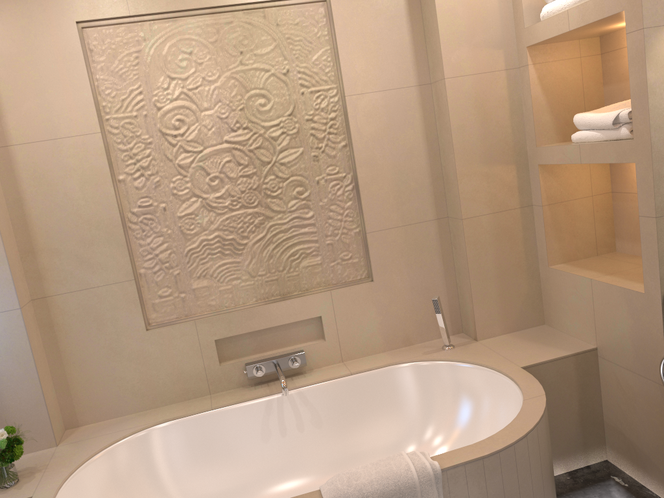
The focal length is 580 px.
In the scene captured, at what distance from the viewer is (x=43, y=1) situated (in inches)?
90.3

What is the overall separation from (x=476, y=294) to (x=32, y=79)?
7.03 ft

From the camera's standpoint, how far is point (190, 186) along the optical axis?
2542mm

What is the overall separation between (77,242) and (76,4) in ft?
3.18

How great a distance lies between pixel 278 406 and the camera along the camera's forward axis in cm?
256

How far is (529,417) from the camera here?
200 cm

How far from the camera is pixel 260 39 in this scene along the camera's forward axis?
253cm

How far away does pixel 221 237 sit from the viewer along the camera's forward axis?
8.53ft

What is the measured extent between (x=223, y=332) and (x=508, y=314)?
1.37m

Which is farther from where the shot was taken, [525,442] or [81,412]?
[81,412]

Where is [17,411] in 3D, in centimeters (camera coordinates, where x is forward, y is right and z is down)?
(233, -128, 66)

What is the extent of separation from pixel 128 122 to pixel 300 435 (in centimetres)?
155

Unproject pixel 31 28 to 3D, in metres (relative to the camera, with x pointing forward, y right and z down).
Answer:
(2.30, -1.20, -0.88)

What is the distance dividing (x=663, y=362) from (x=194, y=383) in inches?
75.4

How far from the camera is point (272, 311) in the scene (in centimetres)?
268

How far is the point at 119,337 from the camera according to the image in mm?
2534

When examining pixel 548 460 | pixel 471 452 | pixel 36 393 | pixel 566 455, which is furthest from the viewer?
pixel 566 455

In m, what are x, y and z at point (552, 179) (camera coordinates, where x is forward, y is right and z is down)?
(2.67, 1.02, -0.32)

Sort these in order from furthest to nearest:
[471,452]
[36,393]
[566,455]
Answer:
[566,455], [36,393], [471,452]

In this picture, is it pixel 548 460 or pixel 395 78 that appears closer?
pixel 548 460

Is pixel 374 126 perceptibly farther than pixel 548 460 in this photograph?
Yes

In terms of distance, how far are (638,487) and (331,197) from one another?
1.78 m

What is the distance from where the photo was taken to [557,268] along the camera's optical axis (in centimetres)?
268
